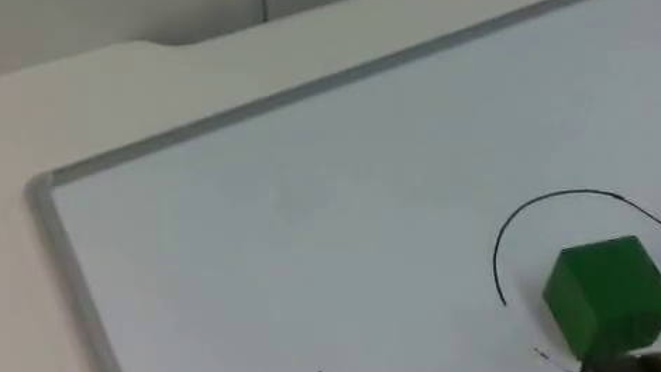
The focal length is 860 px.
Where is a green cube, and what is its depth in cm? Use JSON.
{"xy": [612, 298], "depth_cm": 49.6}
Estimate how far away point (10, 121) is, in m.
0.68
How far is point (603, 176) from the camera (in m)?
0.62
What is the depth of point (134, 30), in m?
0.75
